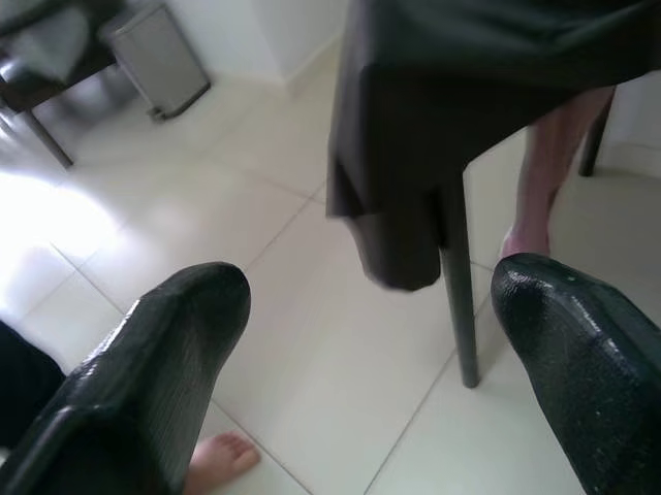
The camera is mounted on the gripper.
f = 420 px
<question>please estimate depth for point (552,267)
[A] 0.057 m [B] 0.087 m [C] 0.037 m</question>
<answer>B</answer>
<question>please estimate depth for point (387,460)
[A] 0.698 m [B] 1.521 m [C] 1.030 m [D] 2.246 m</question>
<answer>A</answer>
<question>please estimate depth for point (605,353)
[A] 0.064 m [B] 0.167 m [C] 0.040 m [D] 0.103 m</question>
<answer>A</answer>
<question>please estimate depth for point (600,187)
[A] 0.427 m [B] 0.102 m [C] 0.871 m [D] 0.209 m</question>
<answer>C</answer>
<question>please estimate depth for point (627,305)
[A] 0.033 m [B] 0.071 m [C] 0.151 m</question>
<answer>B</answer>
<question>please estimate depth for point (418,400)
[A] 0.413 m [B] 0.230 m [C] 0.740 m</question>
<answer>C</answer>
